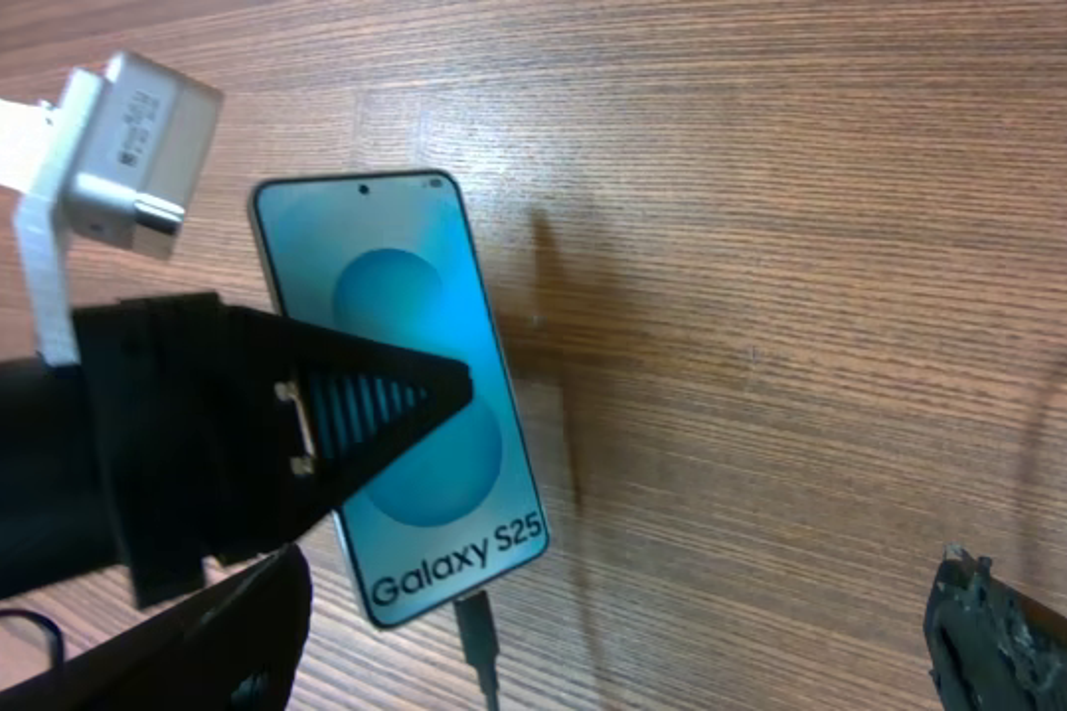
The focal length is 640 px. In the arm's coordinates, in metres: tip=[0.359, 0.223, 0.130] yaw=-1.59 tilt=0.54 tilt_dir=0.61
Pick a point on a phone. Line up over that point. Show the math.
Phone: at (364, 237)
Where the gripper would land: (754, 454)
Error right in the image ≈ -0.109 m
Error up in the image ≈ 0.070 m
Image right, in the arm's axes = (cos(yaw), sin(yaw)) = (cos(-1.59), sin(-1.59)) = (-0.019, -1.000)
Image up, in the arm's axes = (-sin(yaw), cos(yaw)) = (1.000, -0.019)
Move = error right * image right + error up * image up = -0.109 * (-0.019, -1.000) + 0.070 * (1.000, -0.019) = (0.072, 0.108) m
New position = tip + move = (0.359, 0.223) + (0.072, 0.108) = (0.431, 0.331) m
Length of the move = sqrt(0.072^2 + 0.108^2) = 0.130 m
Lined up already (within 0.02 m)? 0.130 >= 0.02, so no
